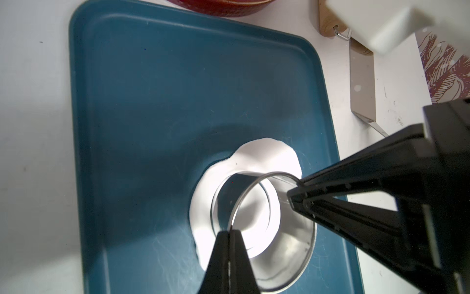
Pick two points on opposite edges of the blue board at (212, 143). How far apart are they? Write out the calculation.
Actual size ≈ 27.1 cm
Opposite edges: (75, 149), (334, 138)
Size in the image = sqrt((334 - 75)^2 + (149 - 138)^2) = 259 px
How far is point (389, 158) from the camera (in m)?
0.073
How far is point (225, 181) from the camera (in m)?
0.155
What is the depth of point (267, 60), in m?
0.200
